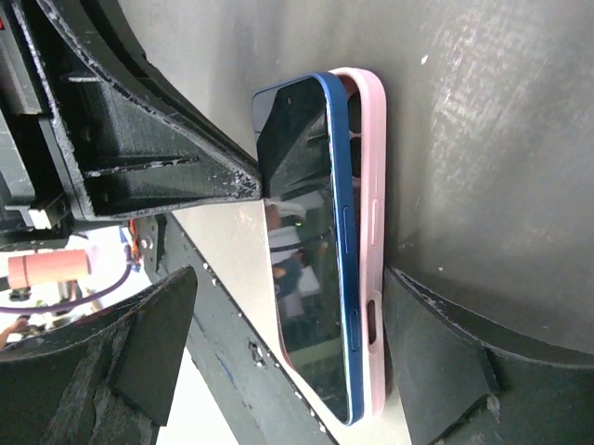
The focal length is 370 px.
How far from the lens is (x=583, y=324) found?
100 mm

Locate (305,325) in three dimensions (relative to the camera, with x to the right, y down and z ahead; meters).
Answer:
(0.004, 0.044, 0.160)

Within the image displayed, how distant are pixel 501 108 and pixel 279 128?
0.083 m

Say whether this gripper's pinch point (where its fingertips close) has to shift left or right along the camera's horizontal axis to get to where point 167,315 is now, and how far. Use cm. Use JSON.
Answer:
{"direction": "left", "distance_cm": 3.6}

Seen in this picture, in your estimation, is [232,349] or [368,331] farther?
[232,349]

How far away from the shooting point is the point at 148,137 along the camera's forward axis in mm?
157

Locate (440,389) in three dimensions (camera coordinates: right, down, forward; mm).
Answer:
(35, 40, 87)

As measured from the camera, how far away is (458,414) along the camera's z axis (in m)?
0.077

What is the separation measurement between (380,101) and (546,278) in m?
0.077

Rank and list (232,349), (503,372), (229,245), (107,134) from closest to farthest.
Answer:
(503,372) → (107,134) → (229,245) → (232,349)

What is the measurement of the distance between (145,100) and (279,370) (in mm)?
176

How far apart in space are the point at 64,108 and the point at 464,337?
156mm

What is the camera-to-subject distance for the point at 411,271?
141mm

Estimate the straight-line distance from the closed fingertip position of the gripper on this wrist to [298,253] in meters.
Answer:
0.011

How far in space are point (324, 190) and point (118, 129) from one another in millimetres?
93

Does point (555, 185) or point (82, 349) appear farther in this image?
point (555, 185)

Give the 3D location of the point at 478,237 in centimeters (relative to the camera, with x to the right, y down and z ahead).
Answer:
(5.9, 0.4, 11.8)

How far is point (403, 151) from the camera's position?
0.439ft

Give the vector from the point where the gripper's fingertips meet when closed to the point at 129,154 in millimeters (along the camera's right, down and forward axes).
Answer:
(-71, -52, 12)

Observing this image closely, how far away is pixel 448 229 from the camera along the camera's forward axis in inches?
4.95

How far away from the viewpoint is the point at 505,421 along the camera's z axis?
0.063 metres

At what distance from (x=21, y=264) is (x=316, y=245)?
2.528ft

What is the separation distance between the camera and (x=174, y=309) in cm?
11.9

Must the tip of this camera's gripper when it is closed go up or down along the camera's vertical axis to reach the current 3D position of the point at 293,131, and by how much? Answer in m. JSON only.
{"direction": "up", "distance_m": 0.058}

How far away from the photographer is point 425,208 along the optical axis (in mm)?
131

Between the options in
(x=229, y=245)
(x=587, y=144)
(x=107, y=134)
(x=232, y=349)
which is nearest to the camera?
(x=587, y=144)

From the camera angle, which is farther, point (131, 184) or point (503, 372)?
point (131, 184)
